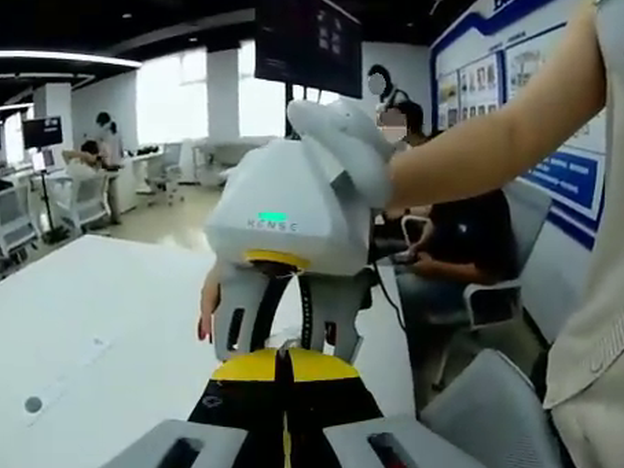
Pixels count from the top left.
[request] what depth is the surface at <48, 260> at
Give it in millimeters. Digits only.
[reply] 727
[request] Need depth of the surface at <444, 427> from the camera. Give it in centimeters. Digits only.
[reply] 30.5
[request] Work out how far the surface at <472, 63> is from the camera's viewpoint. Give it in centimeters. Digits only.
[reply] 238.3
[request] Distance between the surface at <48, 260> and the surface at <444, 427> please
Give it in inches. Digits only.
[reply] 47.7
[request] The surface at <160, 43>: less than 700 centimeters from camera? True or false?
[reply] True.
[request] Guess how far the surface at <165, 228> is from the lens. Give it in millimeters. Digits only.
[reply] 3126
